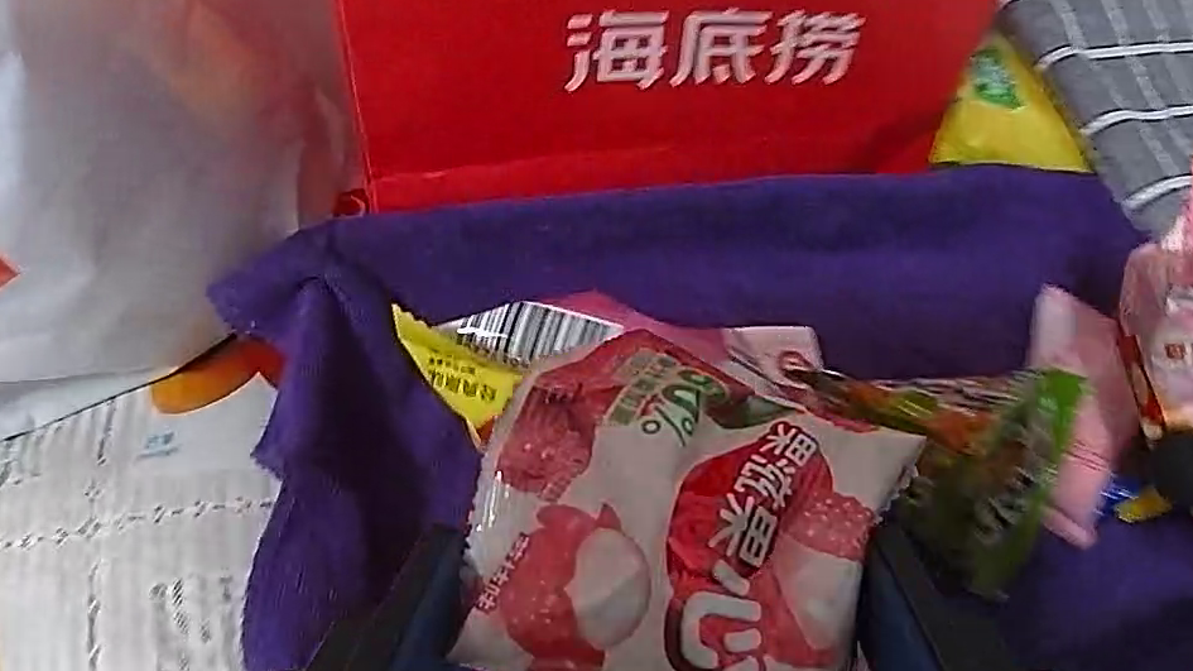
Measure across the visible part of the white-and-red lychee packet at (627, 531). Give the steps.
True span ≈ 5.6 cm
Edges: (481, 473), (855, 623)
Apparent span = √((855 - 481)² + (623 - 473)²) = 403 px
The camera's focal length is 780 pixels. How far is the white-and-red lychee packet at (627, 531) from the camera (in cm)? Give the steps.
Depth = focal length × true span / apparent span = 780 × 5.6 / 403 = 10.8 cm
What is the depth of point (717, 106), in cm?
24.8
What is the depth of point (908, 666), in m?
0.084
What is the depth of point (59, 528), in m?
0.189
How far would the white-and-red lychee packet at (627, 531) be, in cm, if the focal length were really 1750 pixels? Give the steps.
Depth = focal length × true span / apparent span = 1750 × 5.6 / 403 = 24.3 cm
